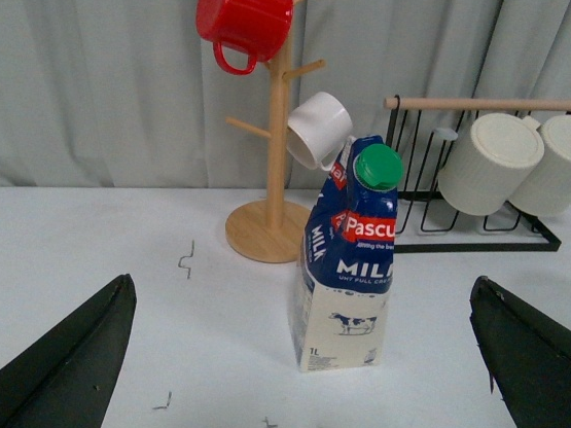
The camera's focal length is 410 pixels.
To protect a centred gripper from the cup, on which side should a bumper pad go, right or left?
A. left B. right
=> B.
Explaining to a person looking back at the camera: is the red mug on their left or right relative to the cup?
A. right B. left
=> A.
